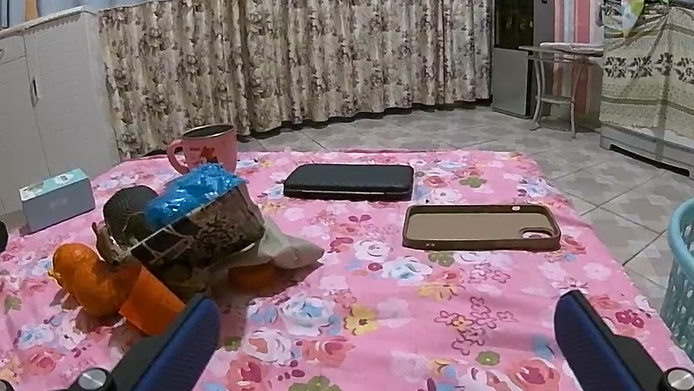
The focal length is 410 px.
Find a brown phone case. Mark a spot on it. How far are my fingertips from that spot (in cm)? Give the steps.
Where the fingertips would meet: pixel (388, 287), depth ~ 12.9 cm
Brown phone case: pixel (480, 227), depth ~ 38.5 cm
Ahead = object depth - fingertip depth = 38.5 - 12.9 = 25.6 cm
Right of the fingertips ~ 9.1 cm
Down from the fingertips ~ 1.4 cm
Straight-line distance = sqrt(ahead**2 + right**2 + down**2) = sqrt(25.6**2 + 9.1**2 + 1.4**2) = 27.2 cm
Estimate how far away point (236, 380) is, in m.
0.209
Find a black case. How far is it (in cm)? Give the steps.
Location: (348, 181)
Opposite edges: (284, 181), (413, 182)
Size in pixels = sqrt((413 - 284)**2 + (182 - 181)**2) = 129 px
Real size ~ 15.5 cm
Distance from the camera = focal length * real size / size in pixels = 410 * 15.5 / 129 = 49.3 cm
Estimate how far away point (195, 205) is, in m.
0.269
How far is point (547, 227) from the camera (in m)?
0.376
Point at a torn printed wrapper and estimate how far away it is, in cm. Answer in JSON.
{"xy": [216, 234], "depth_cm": 26.0}
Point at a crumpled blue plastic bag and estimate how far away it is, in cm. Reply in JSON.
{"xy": [190, 191], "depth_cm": 28.6}
